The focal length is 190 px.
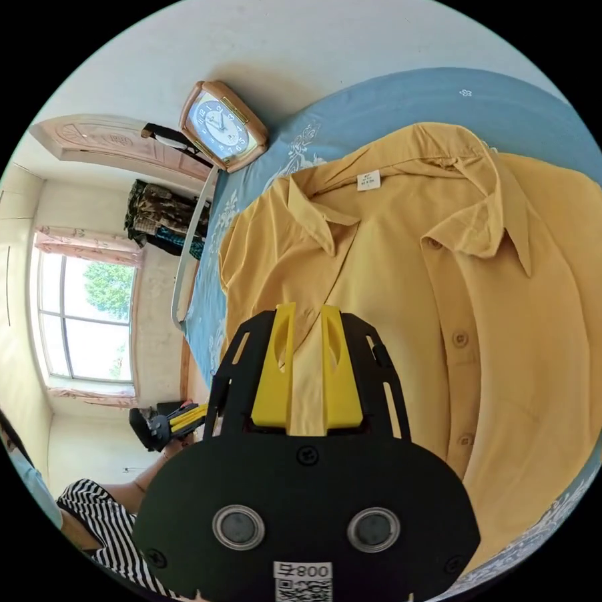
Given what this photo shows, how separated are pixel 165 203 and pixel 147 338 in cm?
236.8

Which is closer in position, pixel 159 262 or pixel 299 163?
pixel 299 163

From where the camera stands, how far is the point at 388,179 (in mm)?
221

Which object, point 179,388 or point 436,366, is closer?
point 436,366

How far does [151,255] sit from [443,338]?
11.327 ft

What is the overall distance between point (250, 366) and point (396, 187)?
27.4 centimetres

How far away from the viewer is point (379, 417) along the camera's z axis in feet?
0.184

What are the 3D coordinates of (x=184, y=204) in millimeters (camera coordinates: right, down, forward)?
(-1295, -1084, 1720)

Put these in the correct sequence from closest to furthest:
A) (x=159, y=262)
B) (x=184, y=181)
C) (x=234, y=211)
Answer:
(x=234, y=211) → (x=184, y=181) → (x=159, y=262)

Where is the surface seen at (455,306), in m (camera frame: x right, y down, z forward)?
(0.153, 0.003, 0.148)

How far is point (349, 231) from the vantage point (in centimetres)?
25.7

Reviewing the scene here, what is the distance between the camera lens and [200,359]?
71.6cm

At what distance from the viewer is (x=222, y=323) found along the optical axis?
576mm

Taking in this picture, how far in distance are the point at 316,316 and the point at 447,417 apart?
0.212 m

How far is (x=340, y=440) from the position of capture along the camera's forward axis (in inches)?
1.80

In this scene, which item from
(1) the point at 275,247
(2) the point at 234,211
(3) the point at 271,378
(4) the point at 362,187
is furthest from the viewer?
(2) the point at 234,211

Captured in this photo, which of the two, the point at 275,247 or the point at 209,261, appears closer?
the point at 275,247

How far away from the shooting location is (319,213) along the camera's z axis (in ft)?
0.852

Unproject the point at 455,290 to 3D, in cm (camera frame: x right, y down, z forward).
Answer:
(15.5, -1.3, 15.0)

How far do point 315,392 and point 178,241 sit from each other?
2.562m

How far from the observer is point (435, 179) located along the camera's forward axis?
173 millimetres

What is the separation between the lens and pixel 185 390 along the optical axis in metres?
3.231

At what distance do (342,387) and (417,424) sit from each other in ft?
0.532
